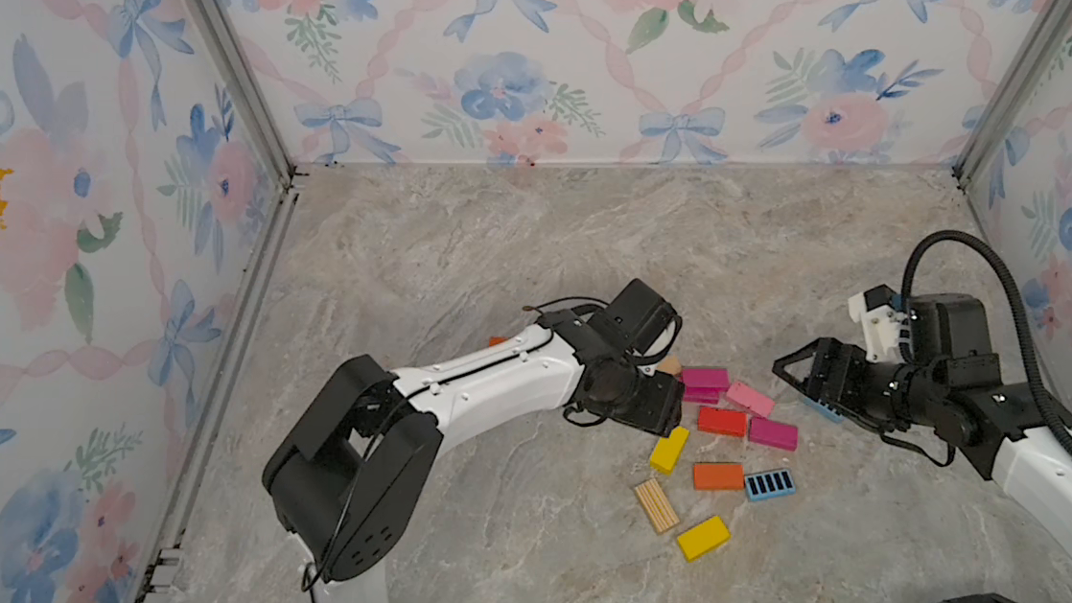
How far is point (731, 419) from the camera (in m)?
0.950
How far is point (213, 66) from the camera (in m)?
1.059
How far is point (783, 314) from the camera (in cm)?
105.7
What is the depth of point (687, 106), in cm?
118.7
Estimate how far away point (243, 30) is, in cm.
105.4
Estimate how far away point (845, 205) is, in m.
1.192
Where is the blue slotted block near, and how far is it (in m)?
(778, 483), 0.882 m
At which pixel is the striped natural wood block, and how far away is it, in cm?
(659, 510), 86.1 cm
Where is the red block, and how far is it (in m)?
(715, 420), 0.946 m
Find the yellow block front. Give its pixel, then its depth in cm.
(713, 533), 85.2 cm
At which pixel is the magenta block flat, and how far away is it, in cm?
(763, 429), 93.5 cm
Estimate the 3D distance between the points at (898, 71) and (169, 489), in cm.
121.1
